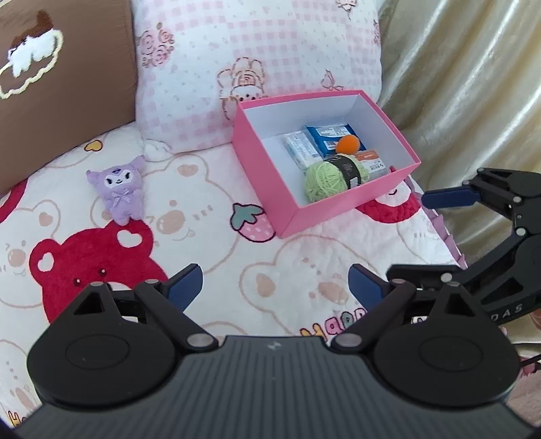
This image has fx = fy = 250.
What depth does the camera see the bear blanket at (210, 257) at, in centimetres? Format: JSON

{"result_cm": 36.7}

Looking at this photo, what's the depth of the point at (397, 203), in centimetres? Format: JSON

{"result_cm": 49.0}

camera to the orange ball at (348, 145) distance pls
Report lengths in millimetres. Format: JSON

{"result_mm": 464}

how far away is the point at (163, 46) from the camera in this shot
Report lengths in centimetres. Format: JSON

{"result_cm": 33.1}

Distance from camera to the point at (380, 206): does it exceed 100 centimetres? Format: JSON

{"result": false}

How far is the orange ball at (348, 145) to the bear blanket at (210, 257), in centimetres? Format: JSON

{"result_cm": 32.5}

